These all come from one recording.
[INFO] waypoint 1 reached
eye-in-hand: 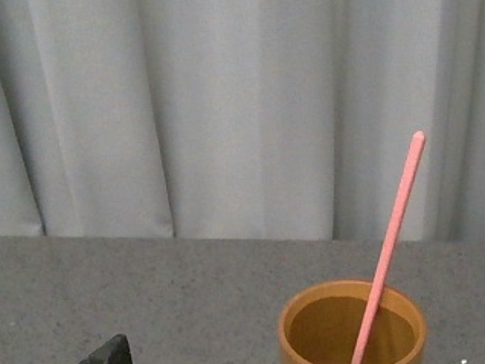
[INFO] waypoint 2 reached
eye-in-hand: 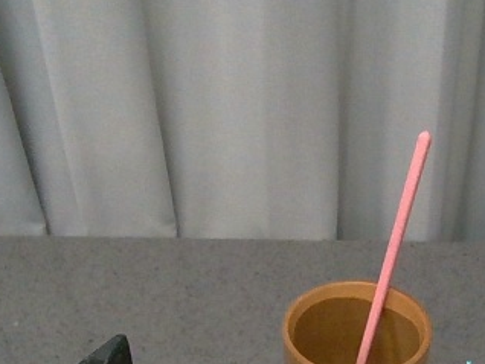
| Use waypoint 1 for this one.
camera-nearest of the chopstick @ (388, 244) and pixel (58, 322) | chopstick @ (388, 244) |
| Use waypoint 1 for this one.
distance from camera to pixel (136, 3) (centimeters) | 56.4 |
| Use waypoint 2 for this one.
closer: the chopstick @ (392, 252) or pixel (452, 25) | chopstick @ (392, 252) |
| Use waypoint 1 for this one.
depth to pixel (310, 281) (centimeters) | 58.0 |
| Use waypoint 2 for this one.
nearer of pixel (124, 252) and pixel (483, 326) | pixel (483, 326) |
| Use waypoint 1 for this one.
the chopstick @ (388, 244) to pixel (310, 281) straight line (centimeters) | 23.8 |
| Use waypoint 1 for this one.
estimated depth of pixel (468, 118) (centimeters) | 61.5 |
